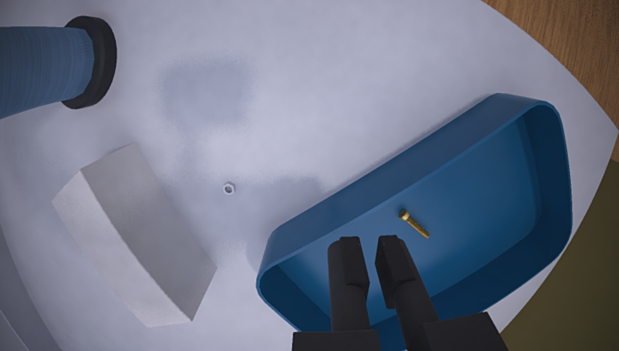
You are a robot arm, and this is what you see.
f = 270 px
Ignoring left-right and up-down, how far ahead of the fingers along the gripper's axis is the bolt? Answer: 9.2 cm forward.
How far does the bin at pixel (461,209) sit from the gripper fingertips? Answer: Around 15.3 cm, I'd say.
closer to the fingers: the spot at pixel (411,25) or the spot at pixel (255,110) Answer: The spot at pixel (255,110).
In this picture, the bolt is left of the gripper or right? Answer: Right.
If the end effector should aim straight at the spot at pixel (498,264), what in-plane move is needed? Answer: Move 17.7 cm to the right and 10.0 cm down.
